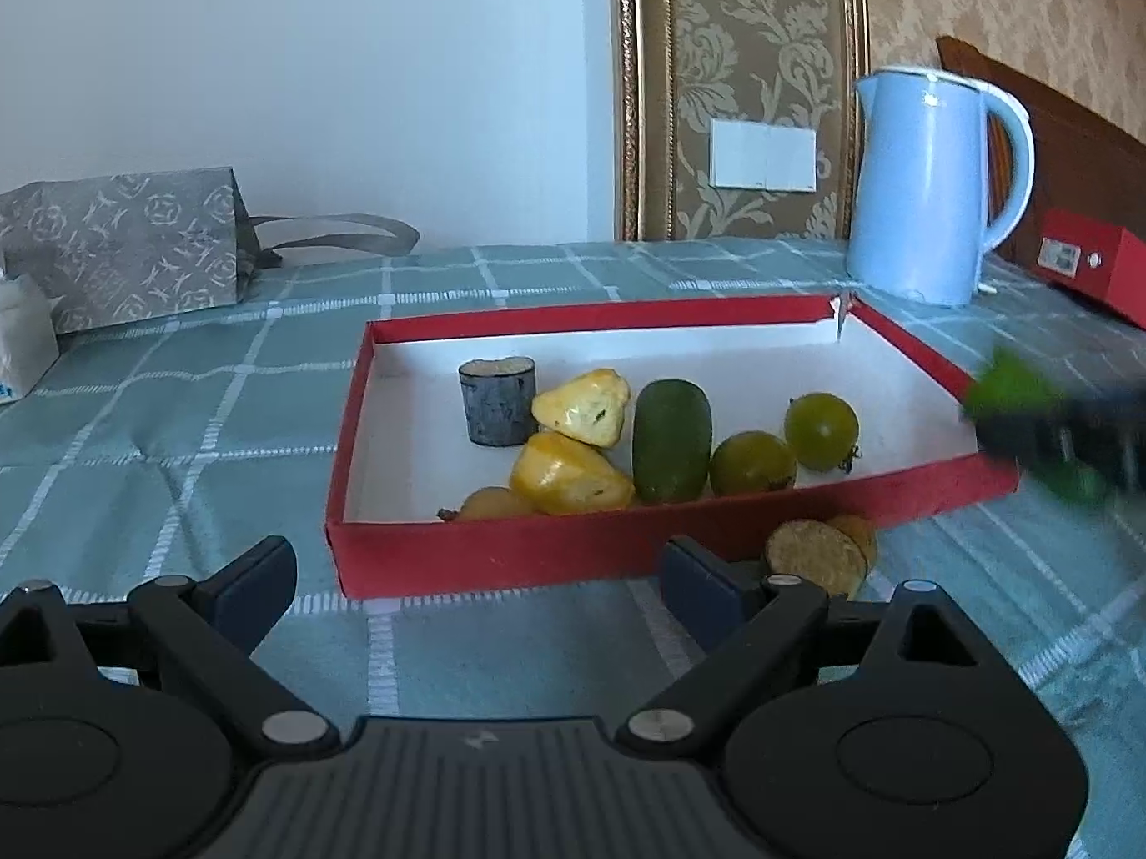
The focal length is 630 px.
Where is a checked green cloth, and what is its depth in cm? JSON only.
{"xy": [67, 472], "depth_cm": 27.0}
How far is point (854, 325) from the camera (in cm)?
35.8
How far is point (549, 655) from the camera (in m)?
0.179
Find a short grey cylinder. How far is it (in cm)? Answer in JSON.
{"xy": [499, 402], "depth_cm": 27.4}
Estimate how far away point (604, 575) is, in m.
0.201
